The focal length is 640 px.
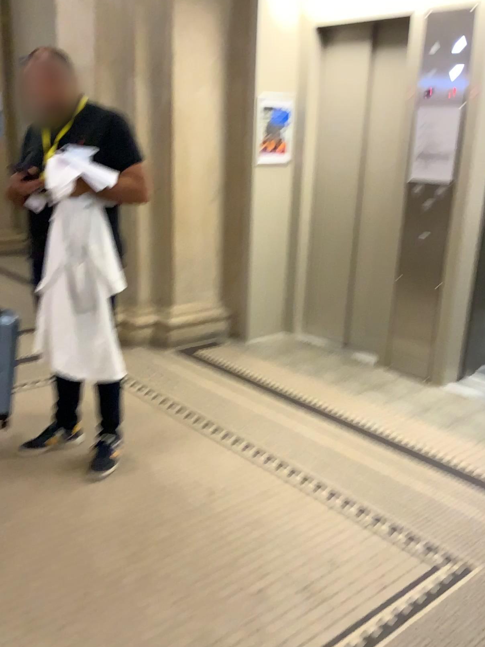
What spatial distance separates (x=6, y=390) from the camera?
2.94m

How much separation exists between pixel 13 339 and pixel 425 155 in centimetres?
256

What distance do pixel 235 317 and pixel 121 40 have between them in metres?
2.06

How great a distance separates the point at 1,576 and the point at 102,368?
0.89m

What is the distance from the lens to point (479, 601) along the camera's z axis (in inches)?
85.5

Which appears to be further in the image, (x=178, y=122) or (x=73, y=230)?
(x=178, y=122)

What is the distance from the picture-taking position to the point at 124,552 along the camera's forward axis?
7.74 feet

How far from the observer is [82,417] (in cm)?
344

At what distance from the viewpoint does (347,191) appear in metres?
4.52

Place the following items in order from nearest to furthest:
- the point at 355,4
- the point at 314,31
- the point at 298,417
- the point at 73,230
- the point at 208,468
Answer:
the point at 73,230 < the point at 208,468 < the point at 298,417 < the point at 355,4 < the point at 314,31

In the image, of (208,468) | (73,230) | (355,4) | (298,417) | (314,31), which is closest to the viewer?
(73,230)

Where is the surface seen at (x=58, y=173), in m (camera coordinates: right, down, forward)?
(-0.72, -0.58, 2.52)

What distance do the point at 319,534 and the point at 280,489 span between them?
1.17 ft

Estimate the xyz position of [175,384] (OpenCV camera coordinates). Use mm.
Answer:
(-420, 380, 4028)

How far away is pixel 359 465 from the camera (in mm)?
3062

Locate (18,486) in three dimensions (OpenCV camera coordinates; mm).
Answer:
(-963, 702, 2772)

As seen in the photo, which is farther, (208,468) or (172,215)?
(172,215)

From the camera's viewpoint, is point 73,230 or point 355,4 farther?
point 355,4

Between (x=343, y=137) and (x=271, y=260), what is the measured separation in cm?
101

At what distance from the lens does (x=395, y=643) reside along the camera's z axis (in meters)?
1.97

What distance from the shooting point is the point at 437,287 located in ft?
12.8

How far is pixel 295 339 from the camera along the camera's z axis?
4934mm

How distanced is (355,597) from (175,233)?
2.95 meters
